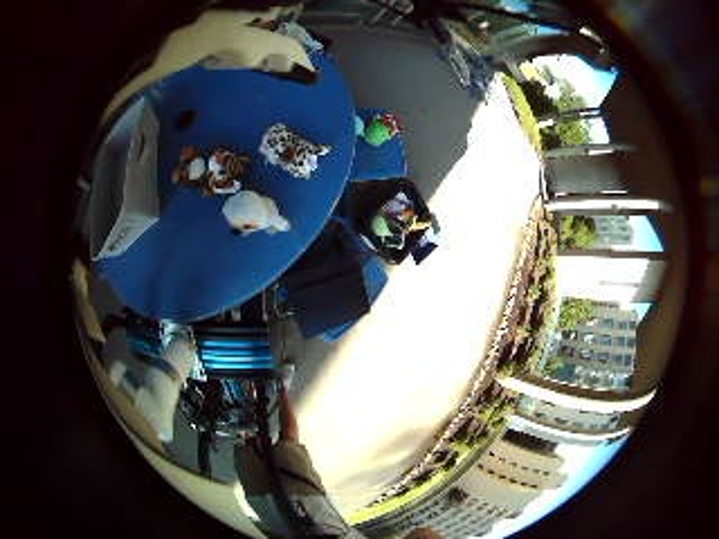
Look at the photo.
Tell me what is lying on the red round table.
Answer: The table is blue; plush toys are on it.
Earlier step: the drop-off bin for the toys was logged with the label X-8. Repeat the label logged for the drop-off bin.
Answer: The drop-off bin was labelled X-8.
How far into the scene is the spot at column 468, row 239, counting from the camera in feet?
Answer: Approx. 6.9 ft.
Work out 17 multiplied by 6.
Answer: It is 102.
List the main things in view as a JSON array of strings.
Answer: ["rounded table", "plush toys", "white box", "dark container with items in it", "sunlit ground", "plants", "pillars", "buildings"]
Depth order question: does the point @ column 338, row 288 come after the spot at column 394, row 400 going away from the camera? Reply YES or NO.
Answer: NO.
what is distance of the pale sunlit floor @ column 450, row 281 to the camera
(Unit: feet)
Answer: Approx. 6.1 ft.
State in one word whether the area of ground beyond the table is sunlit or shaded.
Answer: Sunlit
